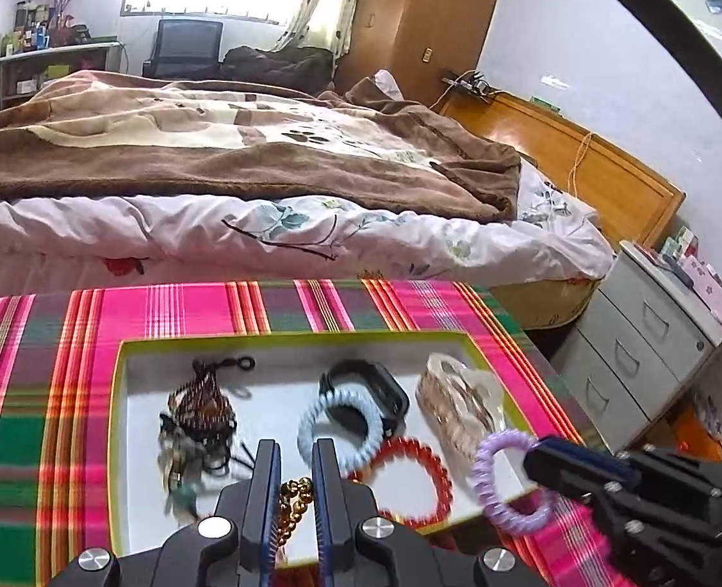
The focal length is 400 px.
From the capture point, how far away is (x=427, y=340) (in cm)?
32.7

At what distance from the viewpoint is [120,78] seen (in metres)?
1.331

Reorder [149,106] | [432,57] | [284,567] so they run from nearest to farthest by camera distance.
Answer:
[284,567], [149,106], [432,57]

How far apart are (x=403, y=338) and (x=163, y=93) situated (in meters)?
1.295

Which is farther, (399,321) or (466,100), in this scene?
(466,100)

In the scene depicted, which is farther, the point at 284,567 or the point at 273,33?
the point at 273,33

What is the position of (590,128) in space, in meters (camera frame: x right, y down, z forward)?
(1.044, -0.759, 1.431)

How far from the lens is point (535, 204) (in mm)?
1196

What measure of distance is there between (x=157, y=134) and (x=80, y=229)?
1.462 ft

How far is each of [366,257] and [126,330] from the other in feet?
1.530

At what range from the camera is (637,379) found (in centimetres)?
87.8

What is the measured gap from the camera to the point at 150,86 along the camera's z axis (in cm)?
144.3

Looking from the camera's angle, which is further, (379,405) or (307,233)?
(307,233)

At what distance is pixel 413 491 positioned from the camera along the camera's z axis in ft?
0.760

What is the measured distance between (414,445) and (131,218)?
508 mm

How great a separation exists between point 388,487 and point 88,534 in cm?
18.4

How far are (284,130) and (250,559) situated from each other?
120.0 centimetres

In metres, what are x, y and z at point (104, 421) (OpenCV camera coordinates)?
(-0.160, 0.078, 0.199)

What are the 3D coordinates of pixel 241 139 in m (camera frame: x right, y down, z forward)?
(-0.281, -0.391, 0.895)

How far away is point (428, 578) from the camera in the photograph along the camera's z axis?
0.059 meters

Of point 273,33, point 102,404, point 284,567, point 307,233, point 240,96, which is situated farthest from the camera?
point 273,33

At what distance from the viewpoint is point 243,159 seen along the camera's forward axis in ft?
2.515

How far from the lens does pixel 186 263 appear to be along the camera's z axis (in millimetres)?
561
